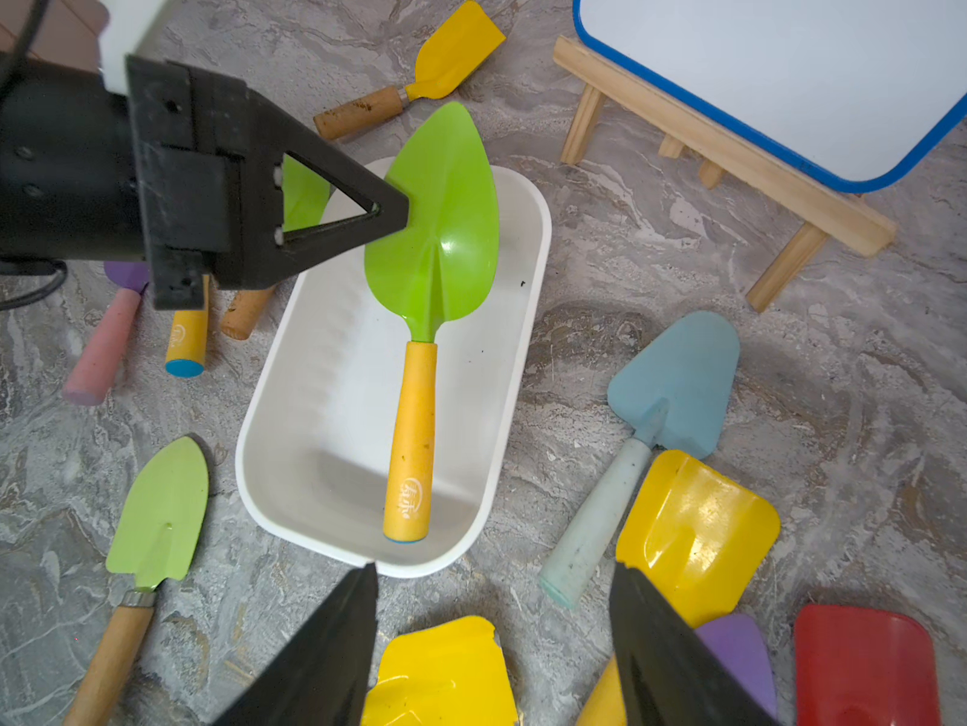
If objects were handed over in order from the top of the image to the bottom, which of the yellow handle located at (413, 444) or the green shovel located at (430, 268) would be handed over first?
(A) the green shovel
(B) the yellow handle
(A)
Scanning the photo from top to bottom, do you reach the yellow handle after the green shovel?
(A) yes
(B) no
(A)
